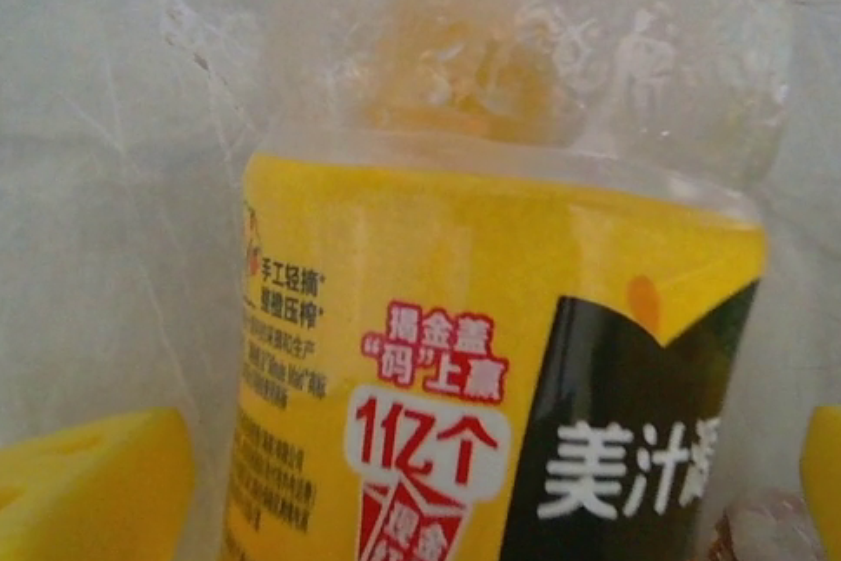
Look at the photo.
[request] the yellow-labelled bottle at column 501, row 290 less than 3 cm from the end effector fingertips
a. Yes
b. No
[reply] b
